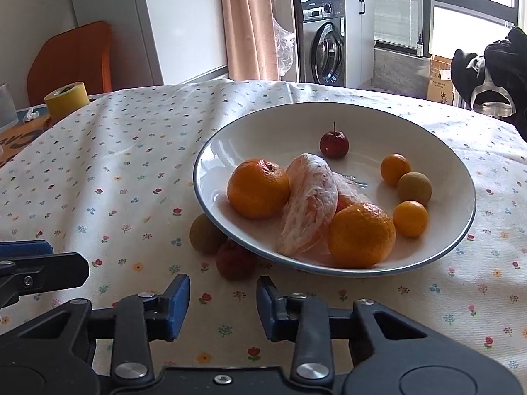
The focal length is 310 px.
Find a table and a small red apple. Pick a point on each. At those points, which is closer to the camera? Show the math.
Table: at (139, 150), depth ≈ 34.1 cm
Small red apple: at (333, 144), depth ≈ 25.9 cm
Depths: 25.9 < 34.1
Closer: small red apple
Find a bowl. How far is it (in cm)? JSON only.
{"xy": [419, 131], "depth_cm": 23.1}
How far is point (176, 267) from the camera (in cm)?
20.4
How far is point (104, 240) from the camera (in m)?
0.233
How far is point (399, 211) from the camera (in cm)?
18.1
